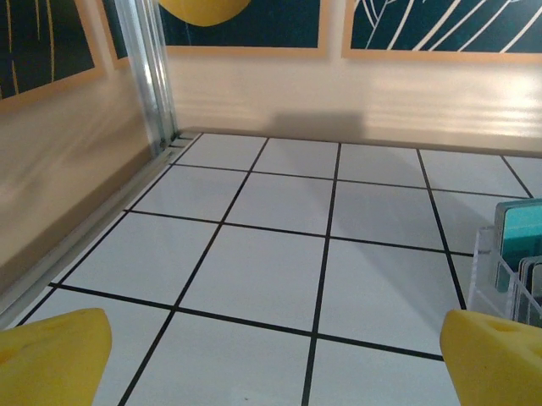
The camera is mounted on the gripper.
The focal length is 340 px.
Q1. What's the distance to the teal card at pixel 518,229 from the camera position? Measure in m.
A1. around 0.198 metres

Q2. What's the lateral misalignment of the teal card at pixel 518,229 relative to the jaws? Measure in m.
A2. right 0.147 metres

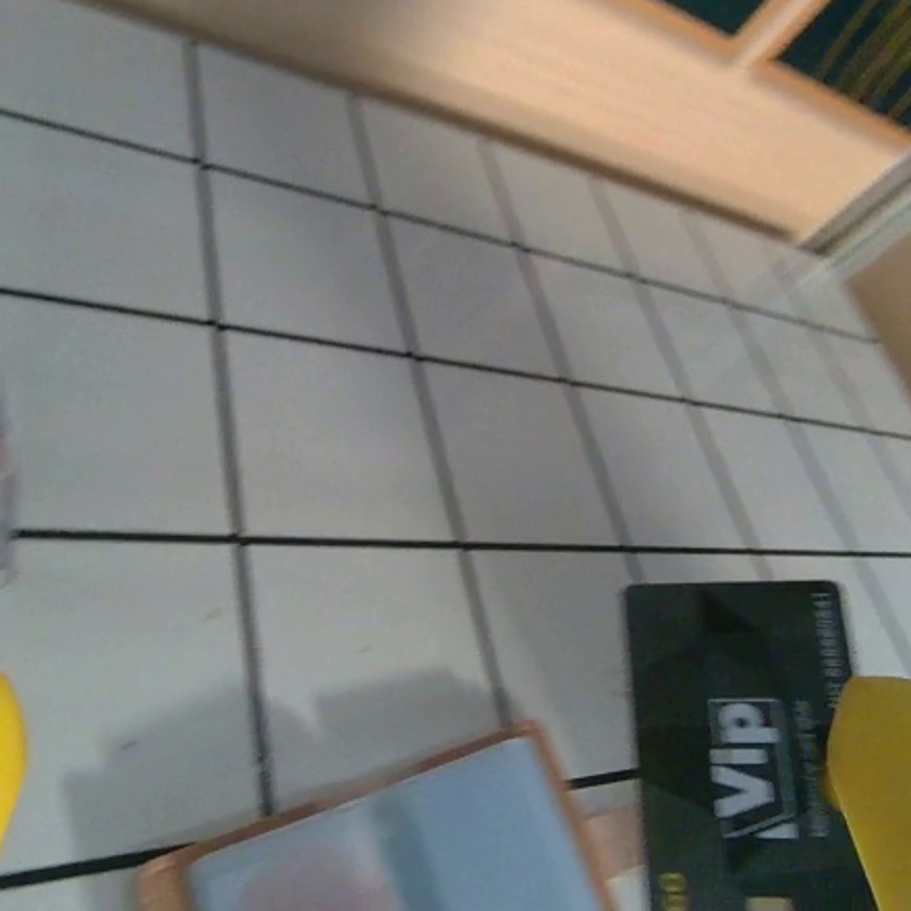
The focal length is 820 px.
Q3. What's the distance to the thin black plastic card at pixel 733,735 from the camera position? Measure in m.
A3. around 0.192 metres

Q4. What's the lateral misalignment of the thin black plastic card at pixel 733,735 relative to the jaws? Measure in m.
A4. right 0.074 metres

